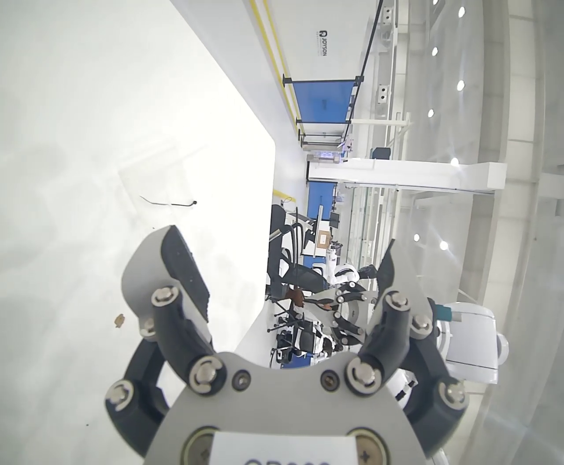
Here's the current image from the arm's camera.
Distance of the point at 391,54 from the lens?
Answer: Close to 169.2 inches.
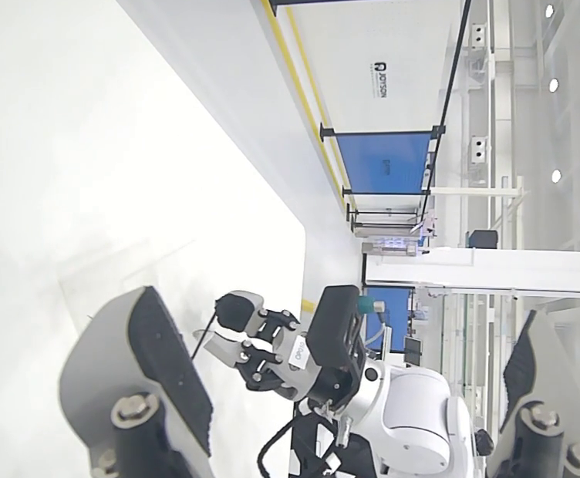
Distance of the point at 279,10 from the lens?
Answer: Close to 92.6 inches.
